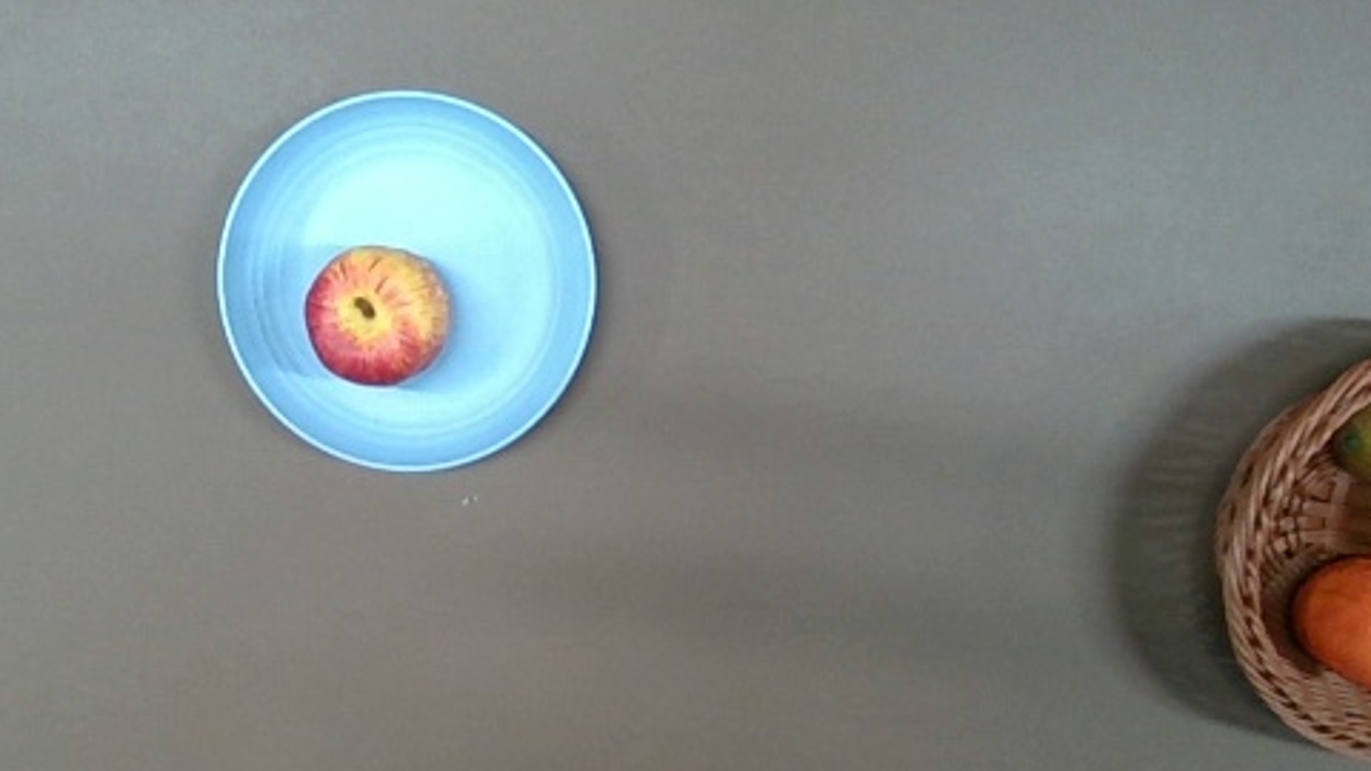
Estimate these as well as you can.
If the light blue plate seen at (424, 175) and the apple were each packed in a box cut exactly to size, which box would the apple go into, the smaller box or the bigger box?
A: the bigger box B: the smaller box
B
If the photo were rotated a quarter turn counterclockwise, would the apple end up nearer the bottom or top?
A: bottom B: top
A
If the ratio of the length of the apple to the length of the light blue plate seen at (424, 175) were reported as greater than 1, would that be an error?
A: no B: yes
B
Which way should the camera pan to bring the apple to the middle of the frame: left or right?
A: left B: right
A
